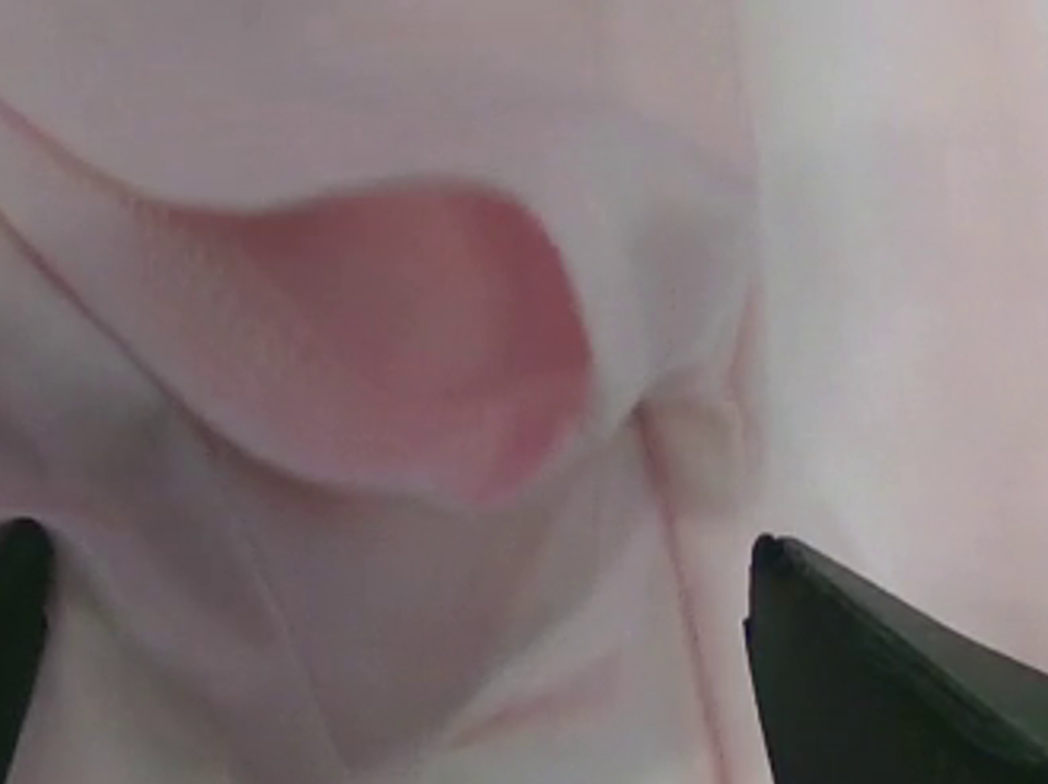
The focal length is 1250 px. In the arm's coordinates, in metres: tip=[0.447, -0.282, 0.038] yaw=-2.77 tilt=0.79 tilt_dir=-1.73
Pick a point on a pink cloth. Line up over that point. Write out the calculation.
Pink cloth: at (415, 138)
Going straight down, the gripper lands at: (324, 512)
Offset right in the picture ≈ 0.013 m
Offset up in the picture ≈ 0.049 m
Picture right, in the arm's axes = (cos(yaw), sin(yaw)) = (cos(-2.77), sin(-2.77)) = (-0.932, -0.363)
Picture up, in the arm's axes = (-sin(yaw), cos(yaw)) = (0.363, -0.932)
Move = offset right × picture right + offset up × picture up = 0.013 × (-0.932, -0.363) + 0.049 × (0.363, -0.932) = (0.006, -0.050) m
Target = tip + move = (0.447, -0.282) + (0.006, -0.050) = (0.453, -0.332) m
Length of the move = √(0.006² + (-0.050)²) = 0.050 m
Lined up before moving (within 0.02 m)? 0.050 ≥ 0.02, so no
